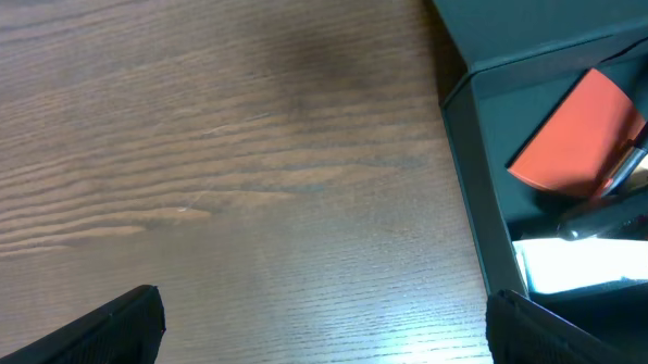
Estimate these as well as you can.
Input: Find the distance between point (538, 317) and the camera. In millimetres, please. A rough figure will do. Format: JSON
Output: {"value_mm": 74}
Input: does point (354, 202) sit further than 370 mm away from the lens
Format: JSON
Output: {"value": false}
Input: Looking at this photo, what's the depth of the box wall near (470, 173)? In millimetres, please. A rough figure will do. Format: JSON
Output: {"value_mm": 240}
